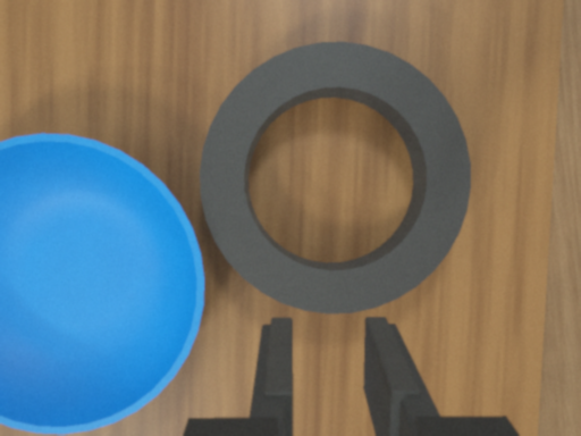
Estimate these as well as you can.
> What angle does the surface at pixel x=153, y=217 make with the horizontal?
41 degrees
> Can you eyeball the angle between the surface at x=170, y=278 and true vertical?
52 degrees
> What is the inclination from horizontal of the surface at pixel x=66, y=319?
0 degrees
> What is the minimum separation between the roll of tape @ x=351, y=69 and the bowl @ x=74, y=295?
0.7 cm
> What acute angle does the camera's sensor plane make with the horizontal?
3 degrees
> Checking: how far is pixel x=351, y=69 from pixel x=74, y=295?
15.9 cm
